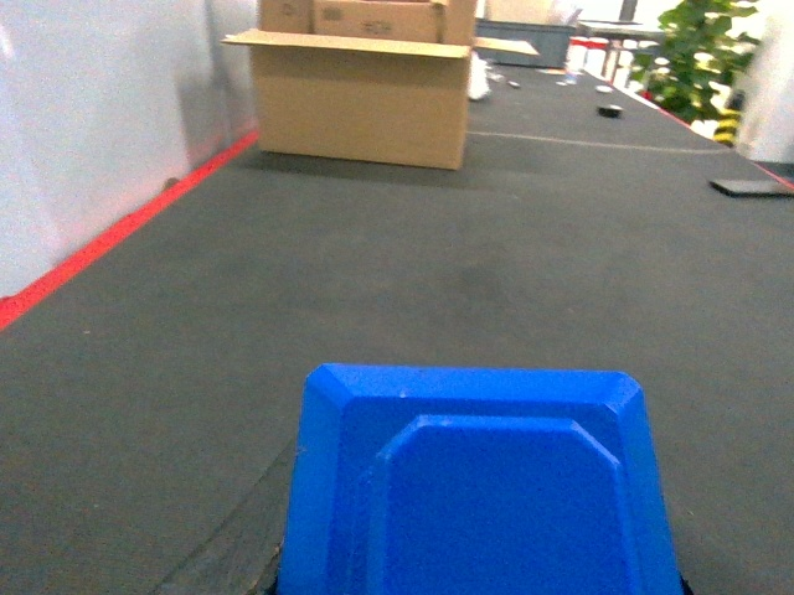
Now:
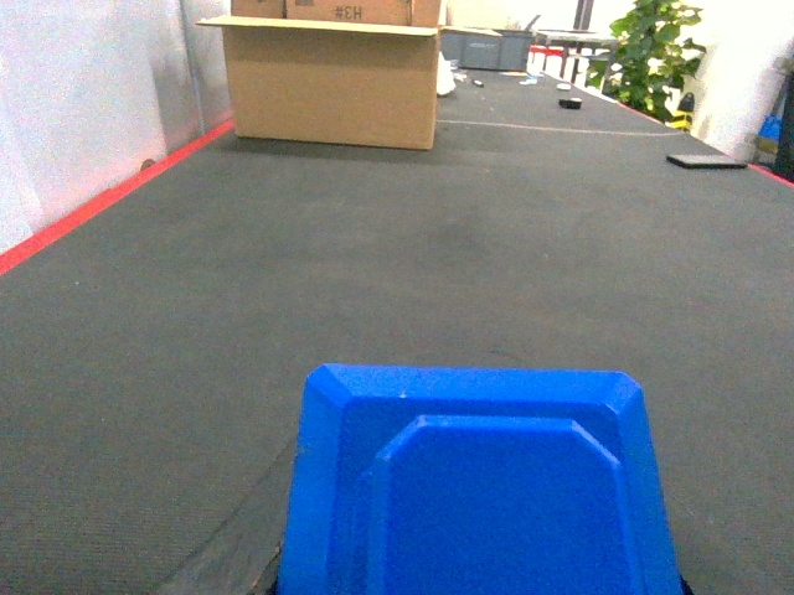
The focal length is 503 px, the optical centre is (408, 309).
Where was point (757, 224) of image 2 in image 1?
out of view
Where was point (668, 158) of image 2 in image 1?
[710, 182]
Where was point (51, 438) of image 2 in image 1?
[42, 530]
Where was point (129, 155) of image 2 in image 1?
[152, 175]
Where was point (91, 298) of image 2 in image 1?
[99, 351]
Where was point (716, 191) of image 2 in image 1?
[761, 227]
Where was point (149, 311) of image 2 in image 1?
[155, 371]
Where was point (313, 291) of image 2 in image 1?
[323, 351]
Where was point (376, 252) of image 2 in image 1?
[392, 301]
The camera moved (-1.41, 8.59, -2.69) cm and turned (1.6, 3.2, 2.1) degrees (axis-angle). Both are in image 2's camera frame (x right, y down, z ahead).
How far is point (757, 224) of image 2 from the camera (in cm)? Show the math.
Same point in image 1: out of view, so can't triangulate
Depth ≈ 85.6 cm
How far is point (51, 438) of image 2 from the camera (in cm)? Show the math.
Same point in image 1: (42, 530)
Lens distortion: small
Without the rotation = (42, 530) rotated by (-1.6, -3.2, -2.1) degrees = (1, 572)
Disparity in y = 572 − 438 = 134 px
Pixels from centre = 572 − 309 = 263 px
Depth = (focal length × move down − pixels from centre × move ahead) / disparity = (503 × 8.59 − 263 × (-2.69)) / 134 = (4320.77 − (-707.47)) / 134 = 5028.24 / 134 = 37.5 cm
